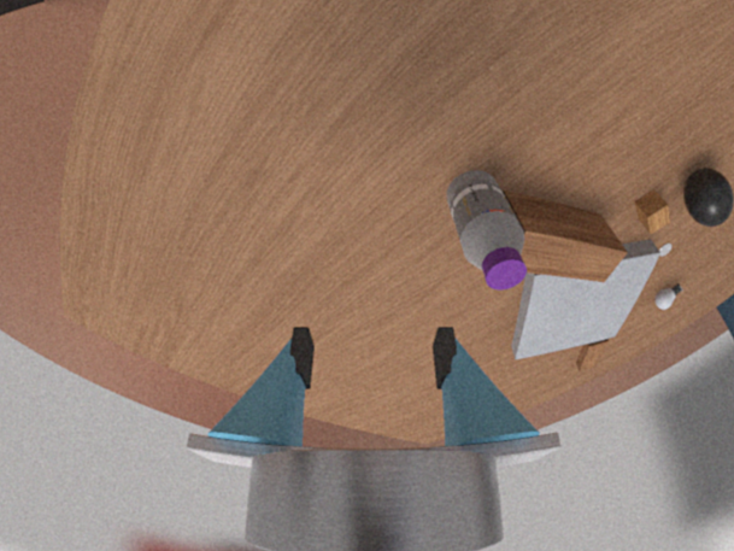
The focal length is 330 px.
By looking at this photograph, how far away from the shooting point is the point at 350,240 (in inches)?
12.82

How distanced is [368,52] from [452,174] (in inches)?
4.90

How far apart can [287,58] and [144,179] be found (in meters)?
0.18

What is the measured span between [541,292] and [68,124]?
176.0cm

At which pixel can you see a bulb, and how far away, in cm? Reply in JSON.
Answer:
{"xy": [667, 295], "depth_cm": 36.6}

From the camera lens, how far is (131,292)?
1.248 feet

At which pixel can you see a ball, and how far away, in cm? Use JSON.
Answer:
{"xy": [709, 197], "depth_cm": 20.3}

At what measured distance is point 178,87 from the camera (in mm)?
203

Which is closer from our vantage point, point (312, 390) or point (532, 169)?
point (532, 169)

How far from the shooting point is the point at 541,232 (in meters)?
0.24

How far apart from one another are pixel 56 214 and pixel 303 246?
6.352ft

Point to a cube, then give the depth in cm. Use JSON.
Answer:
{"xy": [652, 211], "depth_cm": 25.3}

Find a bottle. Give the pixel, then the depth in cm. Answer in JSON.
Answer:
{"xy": [487, 228], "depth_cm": 21.9}

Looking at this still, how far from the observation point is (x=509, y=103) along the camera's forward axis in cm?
21.9

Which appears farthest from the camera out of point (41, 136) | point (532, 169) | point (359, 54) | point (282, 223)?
point (41, 136)

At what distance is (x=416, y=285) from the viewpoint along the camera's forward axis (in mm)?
374

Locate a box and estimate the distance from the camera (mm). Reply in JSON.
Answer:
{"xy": [580, 305], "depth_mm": 367}

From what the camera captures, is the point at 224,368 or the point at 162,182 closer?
the point at 162,182

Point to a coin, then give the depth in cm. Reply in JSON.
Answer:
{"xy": [665, 248], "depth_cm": 32.1}

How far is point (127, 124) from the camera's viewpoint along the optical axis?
0.716ft

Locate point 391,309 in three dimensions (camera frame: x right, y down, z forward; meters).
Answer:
(0.030, 0.041, 0.407)

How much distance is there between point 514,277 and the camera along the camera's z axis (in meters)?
0.22

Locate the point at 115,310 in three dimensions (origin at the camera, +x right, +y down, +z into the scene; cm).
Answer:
(-39.1, 5.0, 41.1)
